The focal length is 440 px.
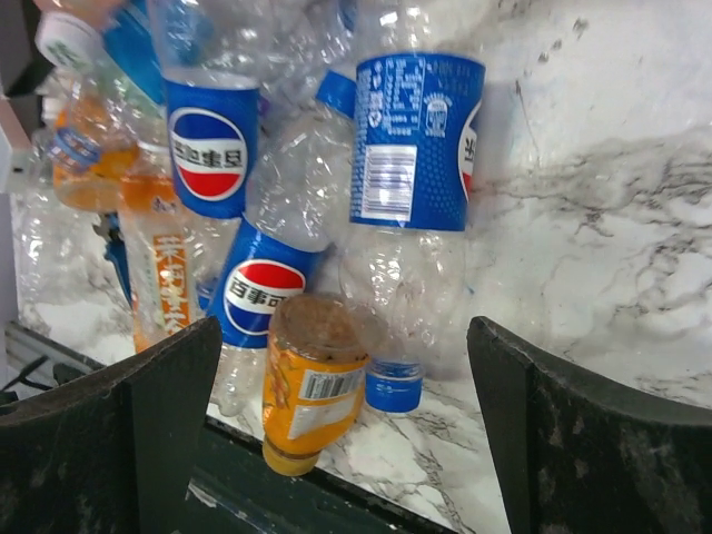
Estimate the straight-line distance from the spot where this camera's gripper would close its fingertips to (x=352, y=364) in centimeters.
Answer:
8.9

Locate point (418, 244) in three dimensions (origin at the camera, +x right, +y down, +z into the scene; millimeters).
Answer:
(34, -15, 248)

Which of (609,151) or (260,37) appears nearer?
(609,151)

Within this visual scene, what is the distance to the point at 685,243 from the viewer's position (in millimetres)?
180

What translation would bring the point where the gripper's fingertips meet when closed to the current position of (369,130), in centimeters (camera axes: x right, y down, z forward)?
(1.1, -8.3, 5.1)

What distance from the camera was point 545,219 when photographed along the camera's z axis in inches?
8.31

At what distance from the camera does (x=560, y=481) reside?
0.261 ft

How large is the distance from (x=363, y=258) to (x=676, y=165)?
0.501ft

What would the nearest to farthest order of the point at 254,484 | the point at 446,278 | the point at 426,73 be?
the point at 426,73 → the point at 446,278 → the point at 254,484

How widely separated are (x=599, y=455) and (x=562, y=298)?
15.7 centimetres

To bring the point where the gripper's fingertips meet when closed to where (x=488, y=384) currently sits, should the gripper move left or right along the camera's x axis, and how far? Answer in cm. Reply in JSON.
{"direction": "right", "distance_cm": 4.3}

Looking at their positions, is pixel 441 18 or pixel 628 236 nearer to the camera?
pixel 628 236

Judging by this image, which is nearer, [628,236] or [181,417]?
[181,417]

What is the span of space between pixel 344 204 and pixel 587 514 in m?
0.20

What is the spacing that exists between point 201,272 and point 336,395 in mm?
156

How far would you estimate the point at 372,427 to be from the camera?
0.28 meters

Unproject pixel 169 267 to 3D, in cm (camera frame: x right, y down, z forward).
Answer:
(-14.2, -0.2, 32.6)

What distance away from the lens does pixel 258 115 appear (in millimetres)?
257

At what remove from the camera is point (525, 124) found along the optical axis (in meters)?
0.21

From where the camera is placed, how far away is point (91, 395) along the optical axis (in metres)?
0.08

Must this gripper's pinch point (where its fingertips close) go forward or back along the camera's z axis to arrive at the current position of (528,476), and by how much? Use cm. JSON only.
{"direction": "back", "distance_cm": 5.4}

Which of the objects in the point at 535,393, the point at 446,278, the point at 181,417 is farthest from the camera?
the point at 446,278

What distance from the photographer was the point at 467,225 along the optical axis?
234mm

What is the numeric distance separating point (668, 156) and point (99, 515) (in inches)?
8.85

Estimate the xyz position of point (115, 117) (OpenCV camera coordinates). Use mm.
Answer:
(-171, -107, 301)

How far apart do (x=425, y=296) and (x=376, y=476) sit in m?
0.13

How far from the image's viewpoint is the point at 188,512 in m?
0.41
